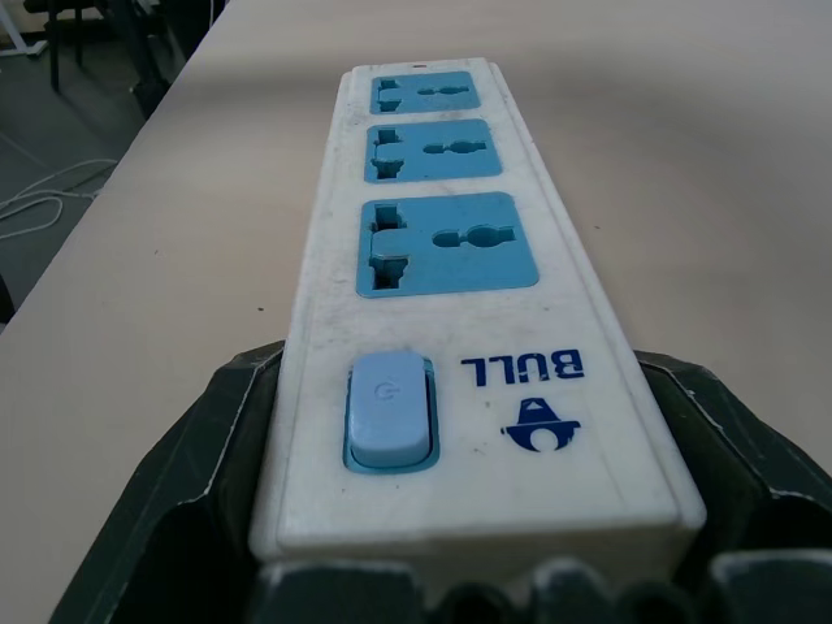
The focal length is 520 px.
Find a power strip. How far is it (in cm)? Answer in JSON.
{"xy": [469, 429], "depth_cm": 6.9}
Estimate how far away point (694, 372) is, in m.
0.074
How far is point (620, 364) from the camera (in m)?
0.074
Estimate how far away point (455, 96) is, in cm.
15.3
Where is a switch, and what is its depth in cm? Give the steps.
Pixel: (388, 416)
Edge pixels: (389, 351), (389, 468)
Apparent span = 468 − 351 = 117 px
Physical span ≈ 1.6 cm
Distance = focal length × physical span ÷ apparent span = 520 × 1.6 ÷ 117 = 7.1 cm
